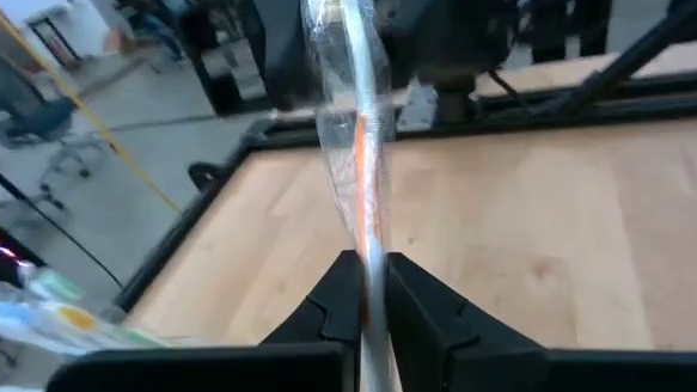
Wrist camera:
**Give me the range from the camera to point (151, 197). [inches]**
97.1 inches

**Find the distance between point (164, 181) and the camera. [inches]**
102.3 inches

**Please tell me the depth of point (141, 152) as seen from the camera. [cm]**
307.8 centimetres

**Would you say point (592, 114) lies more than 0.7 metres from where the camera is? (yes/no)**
no

